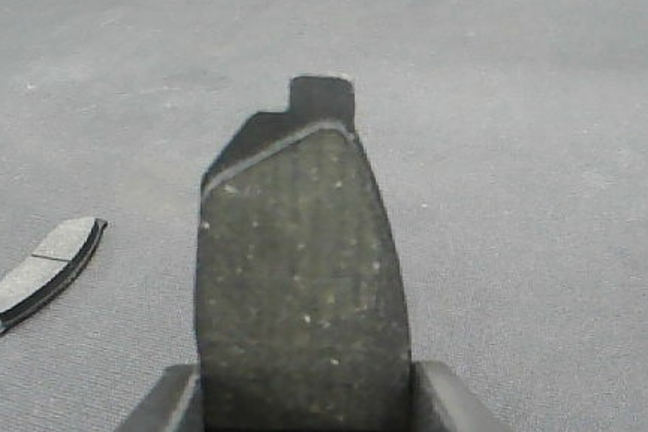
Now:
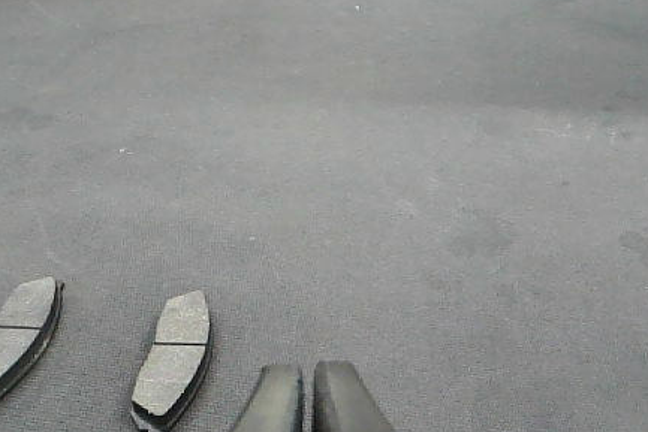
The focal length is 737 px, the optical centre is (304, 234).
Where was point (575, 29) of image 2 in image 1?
out of view
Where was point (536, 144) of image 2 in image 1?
out of view
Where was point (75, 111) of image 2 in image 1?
[248, 73]
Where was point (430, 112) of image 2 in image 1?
[621, 79]
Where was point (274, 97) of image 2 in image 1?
[448, 61]
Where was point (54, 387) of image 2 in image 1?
hidden
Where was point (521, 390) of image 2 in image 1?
out of view
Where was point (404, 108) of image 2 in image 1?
[592, 73]
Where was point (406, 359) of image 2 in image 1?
[595, 342]
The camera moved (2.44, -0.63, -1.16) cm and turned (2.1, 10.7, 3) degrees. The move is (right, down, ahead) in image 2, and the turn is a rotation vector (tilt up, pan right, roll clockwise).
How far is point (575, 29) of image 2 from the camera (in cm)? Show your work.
In image 1: out of view, so can't triangulate
Estimated depth ≈ 86.0 cm
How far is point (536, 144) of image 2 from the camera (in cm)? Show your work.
In image 1: out of view, so can't triangulate
Estimated depth ≈ 64.8 cm
